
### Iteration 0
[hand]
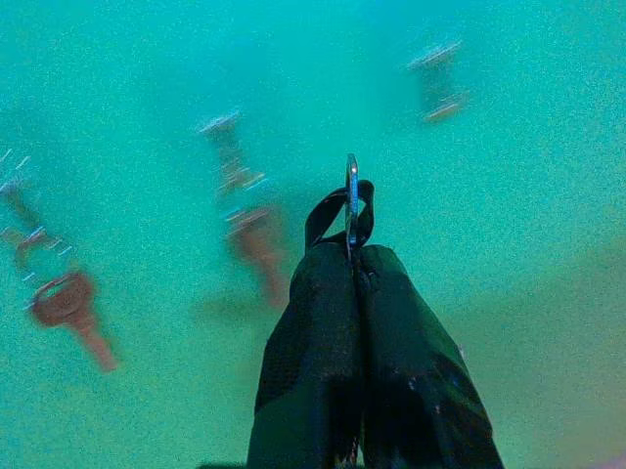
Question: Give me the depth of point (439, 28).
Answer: 162 mm

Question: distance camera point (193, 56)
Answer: 153 mm

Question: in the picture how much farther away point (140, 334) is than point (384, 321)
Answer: 133 mm


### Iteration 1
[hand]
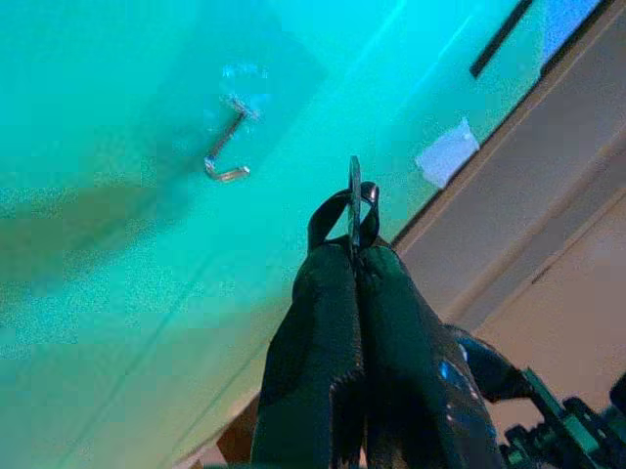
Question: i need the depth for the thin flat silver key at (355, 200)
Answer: 92 mm

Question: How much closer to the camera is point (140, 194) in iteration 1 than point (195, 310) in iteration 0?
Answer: 71 mm

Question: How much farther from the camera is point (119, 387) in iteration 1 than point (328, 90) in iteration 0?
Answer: 42 mm


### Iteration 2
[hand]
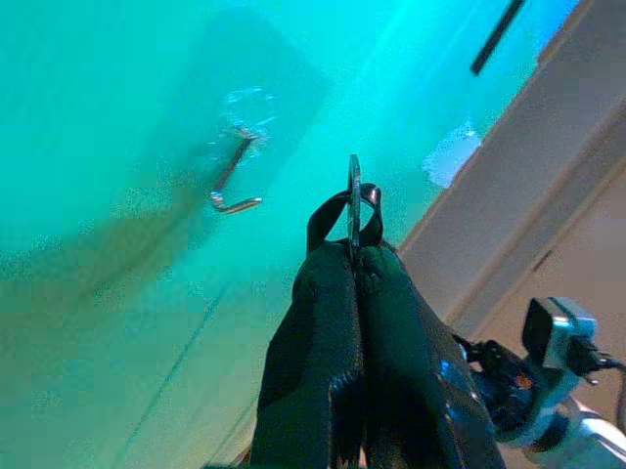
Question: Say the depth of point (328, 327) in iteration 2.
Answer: 66 mm

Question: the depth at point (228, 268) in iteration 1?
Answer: 202 mm

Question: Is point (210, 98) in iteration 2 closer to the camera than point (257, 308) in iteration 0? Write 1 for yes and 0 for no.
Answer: 1

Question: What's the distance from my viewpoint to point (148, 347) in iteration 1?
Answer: 201 mm

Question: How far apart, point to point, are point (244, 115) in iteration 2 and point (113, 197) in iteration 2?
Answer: 42 mm

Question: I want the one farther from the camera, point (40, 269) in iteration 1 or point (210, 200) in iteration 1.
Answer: Point (210, 200) in iteration 1

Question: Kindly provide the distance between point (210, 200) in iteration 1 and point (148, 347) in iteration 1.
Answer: 96 mm

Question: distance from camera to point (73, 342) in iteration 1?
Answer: 157 mm

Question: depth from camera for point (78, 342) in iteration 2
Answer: 128 mm

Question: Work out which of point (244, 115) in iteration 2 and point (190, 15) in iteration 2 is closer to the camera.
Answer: Point (190, 15) in iteration 2

